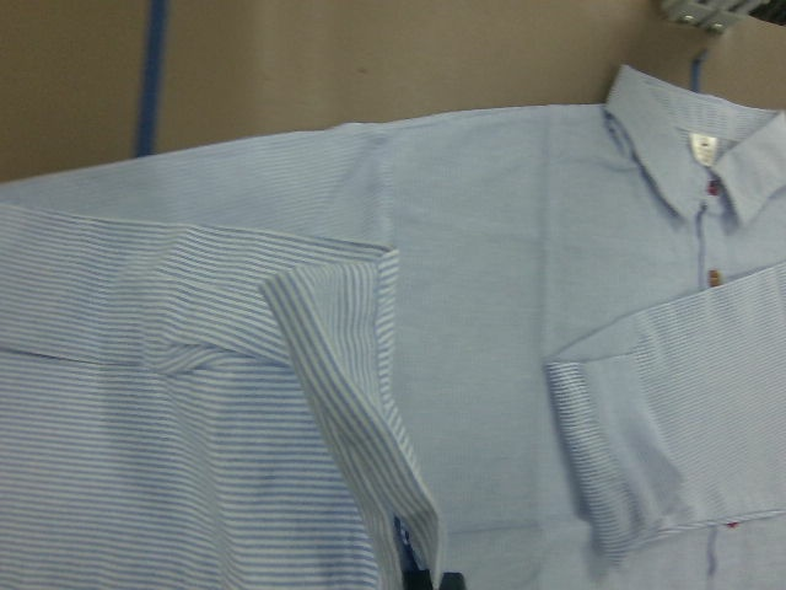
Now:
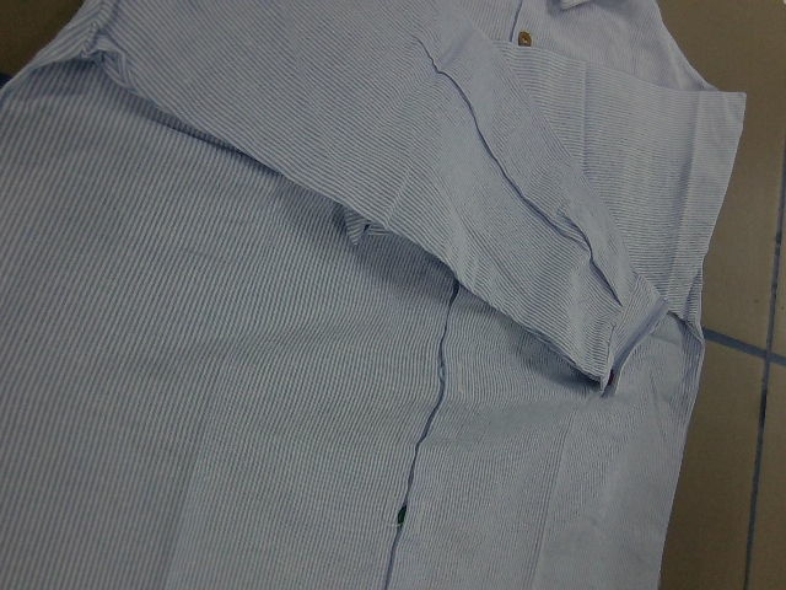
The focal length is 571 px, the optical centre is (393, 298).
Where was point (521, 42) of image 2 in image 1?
[711, 282]
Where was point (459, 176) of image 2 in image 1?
[696, 449]
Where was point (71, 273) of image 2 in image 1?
out of view
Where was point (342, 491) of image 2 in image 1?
out of view
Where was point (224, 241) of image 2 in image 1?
out of view
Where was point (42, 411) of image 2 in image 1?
out of view
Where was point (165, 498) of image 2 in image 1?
out of view
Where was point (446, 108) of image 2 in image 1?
[667, 389]
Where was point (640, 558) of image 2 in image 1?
out of view
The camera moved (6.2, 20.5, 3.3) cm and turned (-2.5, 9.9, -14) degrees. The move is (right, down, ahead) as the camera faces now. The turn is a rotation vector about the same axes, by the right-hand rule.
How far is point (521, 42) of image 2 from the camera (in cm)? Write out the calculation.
Same point in image 1: (711, 282)
Lens distortion: small
With the camera's turn undone = (711, 282) rotated by (2.5, -9.9, 14) degrees = (591, 320)
Parallax in y = 320 - 42 = 278 px
Pixels from centre = 320 - 298 = 22 px
Depth = (focal length * move down - pixels from centre * move ahead) / parallax = (571 * 20.5 - 22 * 3.3) / 278 = (11705.5 - 72.6) / 278 = 11632.9 / 278 = 41.8 cm
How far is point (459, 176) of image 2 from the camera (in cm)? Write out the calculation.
Same point in image 1: (696, 449)
Lens distortion: small
With the camera's turn undone = (696, 449) rotated by (2.5, -9.9, 14) degrees = (539, 466)
Parallax in y = 466 - 176 = 290 px
Pixels from centre = 466 - 298 = 168 px
Depth = (focal length * move down - pixels from centre * move ahead) / parallax = (571 * 20.5 - 168 * 3.3) / 290 = (11705.5 - 554.4) / 290 = 11151.1 / 290 = 38.5 cm
